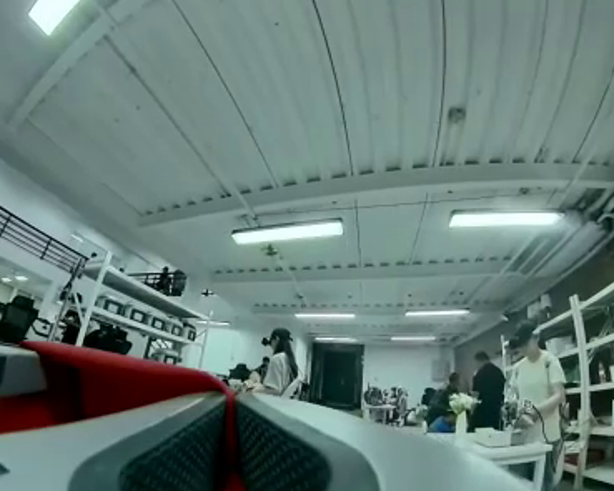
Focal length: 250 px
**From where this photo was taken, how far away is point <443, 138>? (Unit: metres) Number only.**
2.04

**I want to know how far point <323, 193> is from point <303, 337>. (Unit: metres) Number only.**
4.19

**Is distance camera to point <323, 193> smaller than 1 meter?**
nope

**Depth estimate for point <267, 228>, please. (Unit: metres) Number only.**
2.60

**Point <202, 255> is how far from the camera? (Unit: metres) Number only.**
3.95

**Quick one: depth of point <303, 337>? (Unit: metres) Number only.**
5.70

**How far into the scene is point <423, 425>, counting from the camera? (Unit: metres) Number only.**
2.51

